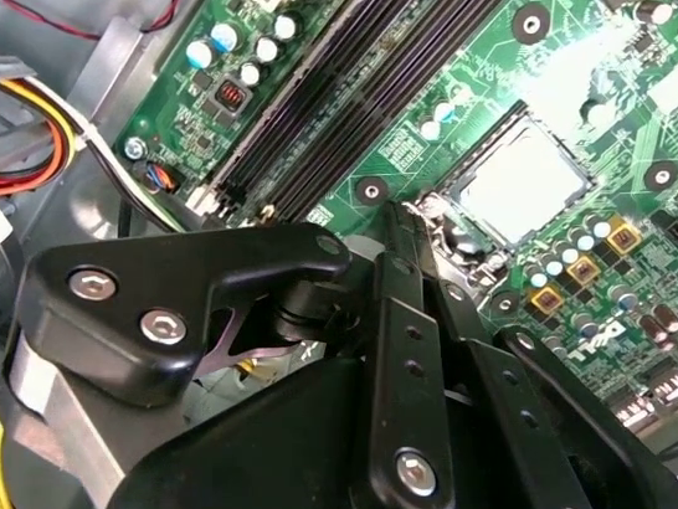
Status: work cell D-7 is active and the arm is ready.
Please report the distance between the lens and the spot at (614, 371). I need it in inches. Just the number.
=> 8.6
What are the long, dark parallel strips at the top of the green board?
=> Memory slots.
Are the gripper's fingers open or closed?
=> They look closed or nearly closed.
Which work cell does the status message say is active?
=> The active work cell is D-7.
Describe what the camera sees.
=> A black mechanical gripper reaches in from the bottom of the view over a green circuit board inside a metal case. The board has long dark slots, a bright square processor area and many small components. Bundles of coloured wires run along the left side.
Can you tell me which is farther away, the motherboard at (610, 44) or the spot at (581, 276)?
=> spot at (581, 276)
